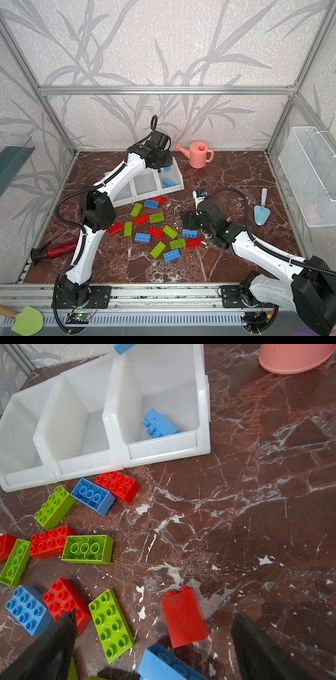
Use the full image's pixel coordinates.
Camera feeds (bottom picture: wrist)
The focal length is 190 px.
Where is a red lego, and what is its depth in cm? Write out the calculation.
Location: (183, 616)
Edges: (166, 622), (200, 610)
Size in the image = √((200 − 166)² + (622 − 610)²) = 36 px
Actual size ≈ 3.2 cm
Depth = focal length × actual size / size in the image = 190 × 3.2 / 36 = 16.9 cm
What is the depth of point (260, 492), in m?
0.222
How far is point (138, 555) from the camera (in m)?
0.243
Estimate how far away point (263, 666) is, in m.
0.069
